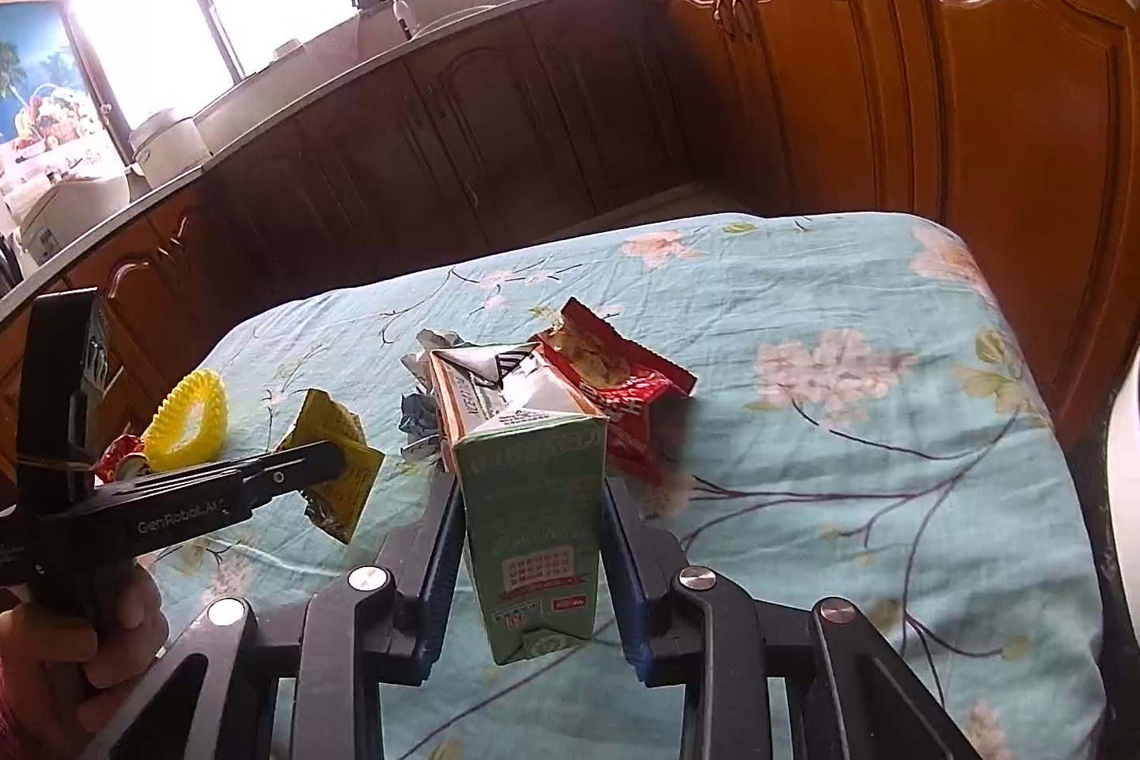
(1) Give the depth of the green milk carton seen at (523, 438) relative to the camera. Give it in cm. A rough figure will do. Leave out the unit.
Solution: 10
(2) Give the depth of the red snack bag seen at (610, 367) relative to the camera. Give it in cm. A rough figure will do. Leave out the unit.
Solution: 22
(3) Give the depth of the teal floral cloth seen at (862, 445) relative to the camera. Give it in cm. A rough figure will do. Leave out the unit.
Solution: 16
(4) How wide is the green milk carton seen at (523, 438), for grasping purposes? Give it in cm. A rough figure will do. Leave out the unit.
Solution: 3
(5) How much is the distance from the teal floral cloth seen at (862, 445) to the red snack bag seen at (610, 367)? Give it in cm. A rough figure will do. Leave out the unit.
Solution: 12
